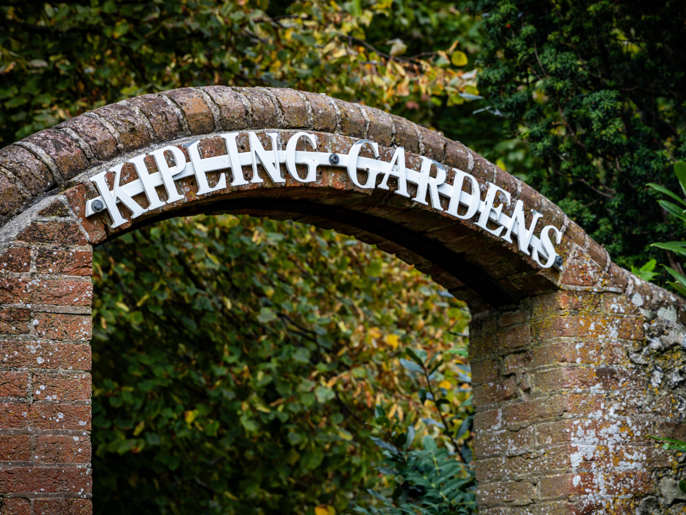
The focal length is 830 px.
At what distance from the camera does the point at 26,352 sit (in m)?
2.49

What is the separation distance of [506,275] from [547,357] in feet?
1.27

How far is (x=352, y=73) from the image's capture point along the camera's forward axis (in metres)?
5.88

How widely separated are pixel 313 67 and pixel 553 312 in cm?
286

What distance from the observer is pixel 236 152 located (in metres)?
2.88

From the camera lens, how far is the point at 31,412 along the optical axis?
2.46m

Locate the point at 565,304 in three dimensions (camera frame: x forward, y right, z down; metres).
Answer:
(3.42, 0.93, 0.20)

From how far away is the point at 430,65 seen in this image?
599 cm

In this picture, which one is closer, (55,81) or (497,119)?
(55,81)

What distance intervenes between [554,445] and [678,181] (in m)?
1.93

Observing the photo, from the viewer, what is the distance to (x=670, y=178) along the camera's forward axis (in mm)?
4514

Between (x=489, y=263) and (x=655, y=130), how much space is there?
190cm

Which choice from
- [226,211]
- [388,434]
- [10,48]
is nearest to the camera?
[226,211]

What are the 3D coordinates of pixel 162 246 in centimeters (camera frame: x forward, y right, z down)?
(559, -121, -7)

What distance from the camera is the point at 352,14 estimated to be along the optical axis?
5.84m

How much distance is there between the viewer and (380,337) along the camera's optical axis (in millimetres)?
5939

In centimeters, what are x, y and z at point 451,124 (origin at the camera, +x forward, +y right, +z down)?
(970, 129, -157)

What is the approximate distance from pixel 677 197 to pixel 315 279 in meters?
3.19

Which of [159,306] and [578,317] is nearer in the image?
[578,317]

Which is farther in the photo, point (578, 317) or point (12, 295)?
point (578, 317)

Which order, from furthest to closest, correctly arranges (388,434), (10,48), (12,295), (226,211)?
(10,48) → (388,434) → (226,211) → (12,295)

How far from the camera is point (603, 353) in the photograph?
3406mm

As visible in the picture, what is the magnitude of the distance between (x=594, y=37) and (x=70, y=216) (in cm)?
329
